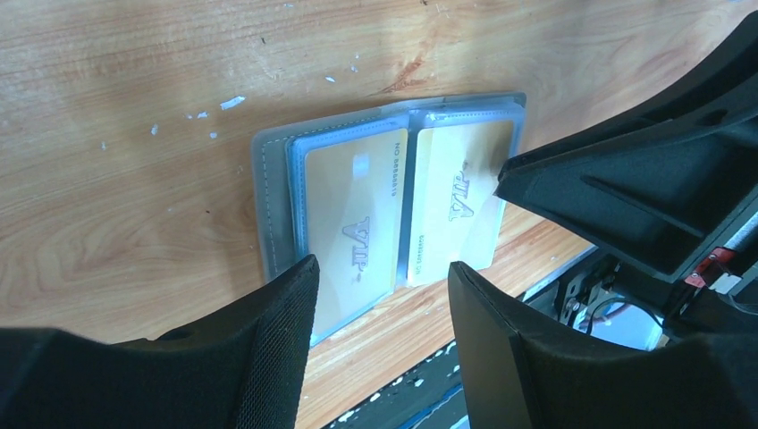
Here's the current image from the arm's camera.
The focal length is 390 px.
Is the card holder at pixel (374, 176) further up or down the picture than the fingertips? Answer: up
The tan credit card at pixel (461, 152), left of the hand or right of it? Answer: right
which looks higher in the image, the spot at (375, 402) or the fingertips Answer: the fingertips
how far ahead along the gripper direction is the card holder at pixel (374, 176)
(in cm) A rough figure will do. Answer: 3 centimetres
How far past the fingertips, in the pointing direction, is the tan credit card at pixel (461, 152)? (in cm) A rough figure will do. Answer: 6 centimetres
